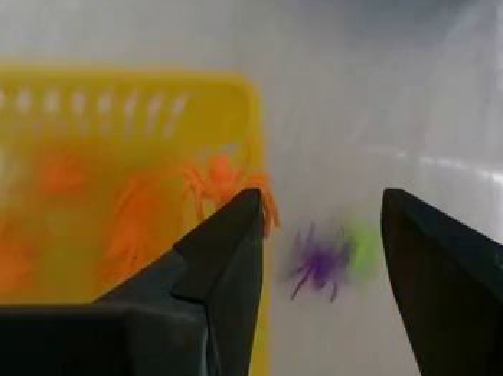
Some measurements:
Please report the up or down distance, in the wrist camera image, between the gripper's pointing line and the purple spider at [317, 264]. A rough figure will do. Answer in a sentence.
Go 2 inches down.

